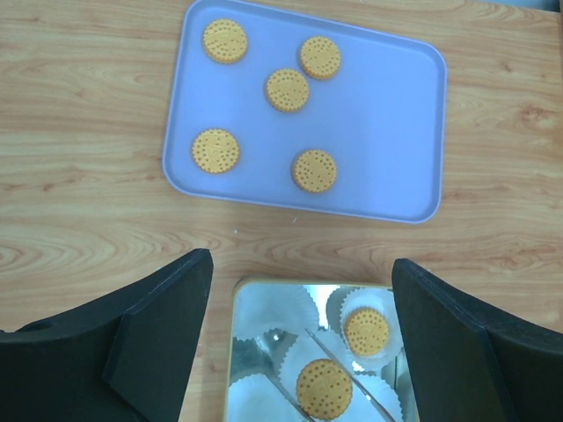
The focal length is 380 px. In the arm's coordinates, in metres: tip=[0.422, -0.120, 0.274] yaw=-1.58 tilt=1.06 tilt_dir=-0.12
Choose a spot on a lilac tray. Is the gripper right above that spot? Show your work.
Lilac tray: at (371, 114)
Going straight down, the gripper lands at: (255, 273)
Gap right in the image ≈ 0.125 m
Gap up in the image ≈ 0.185 m
Image right, in the arm's axes = (cos(yaw), sin(yaw)) = (cos(-1.58), sin(-1.58)) = (-0.009, -1.000)
Image up, in the arm's axes = (-sin(yaw), cos(yaw)) = (1.000, -0.009)
Move = gap right · image right + gap up · image up = 0.125 · (-0.009, -1.000) + 0.185 · (1.000, -0.009) = (0.184, -0.127) m
New position = tip + move = (0.422, -0.120) + (0.184, -0.127) = (0.606, -0.247) m
Length of the move = √(0.184² + (-0.127)²) = 0.224 m
Lined up (within 0.02 m)? 0.224 ≥ 0.02, so no
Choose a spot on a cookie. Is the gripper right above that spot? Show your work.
Cookie: at (224, 35)
Going straight down, the gripper lands at: (255, 273)
Gap right in the image ≈ -0.047 m
Gap up in the image ≈ 0.252 m
Image right, in the arm's axes = (cos(yaw), sin(yaw)) = (cos(-1.58), sin(-1.58)) = (-0.009, -1.000)
Image up, in the arm's axes = (-sin(yaw), cos(yaw)) = (1.000, -0.009)
Move = gap right · image right + gap up · image up = -0.047 · (-0.009, -1.000) + 0.252 · (1.000, -0.009) = (0.252, 0.045) m
New position = tip + move = (0.422, -0.120) + (0.252, 0.045) = (0.674, -0.075) m
Length of the move = √(0.252² + 0.045²) = 0.256 m
Lined up (within 0.02 m)? 0.256 ≥ 0.02, so no
